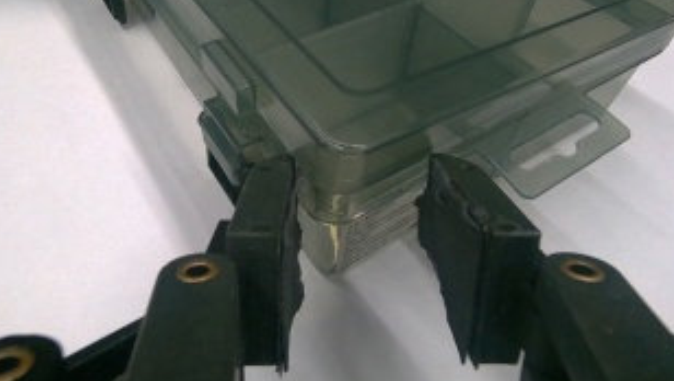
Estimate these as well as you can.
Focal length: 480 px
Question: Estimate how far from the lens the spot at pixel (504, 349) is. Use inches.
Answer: 3.0

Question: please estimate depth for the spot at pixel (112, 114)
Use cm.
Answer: 16.6

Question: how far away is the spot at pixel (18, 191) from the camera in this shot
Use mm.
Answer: 144

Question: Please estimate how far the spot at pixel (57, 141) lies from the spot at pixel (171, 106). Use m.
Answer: 0.039

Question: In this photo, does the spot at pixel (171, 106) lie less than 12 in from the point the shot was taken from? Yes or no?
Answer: yes

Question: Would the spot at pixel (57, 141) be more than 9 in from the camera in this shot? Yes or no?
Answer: no

